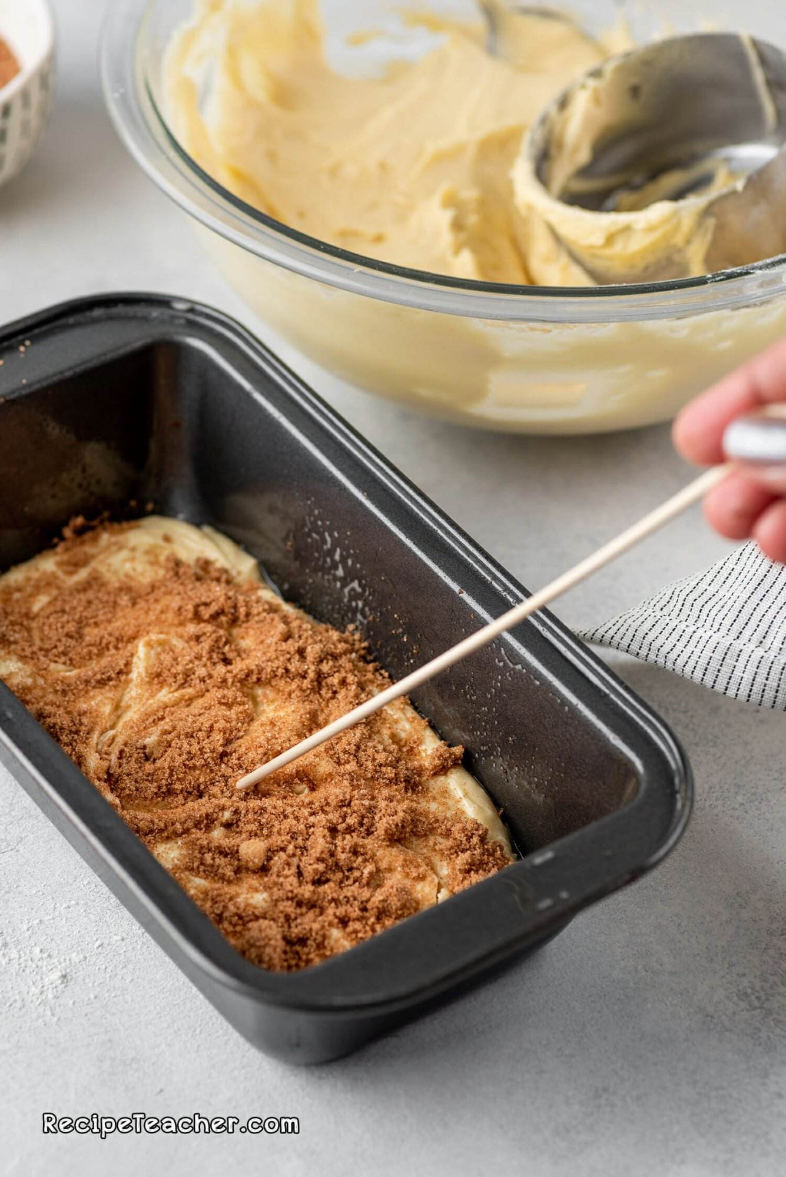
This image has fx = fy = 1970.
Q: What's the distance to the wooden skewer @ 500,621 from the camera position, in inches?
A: Around 23.2 inches.
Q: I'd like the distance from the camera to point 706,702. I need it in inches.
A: Around 29.3 inches.
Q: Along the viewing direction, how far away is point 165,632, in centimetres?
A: Around 72.2 centimetres.
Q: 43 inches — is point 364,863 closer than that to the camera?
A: Yes.
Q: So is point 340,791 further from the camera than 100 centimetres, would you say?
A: No.
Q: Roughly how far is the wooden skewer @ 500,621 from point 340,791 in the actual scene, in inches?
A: Around 4.0 inches.
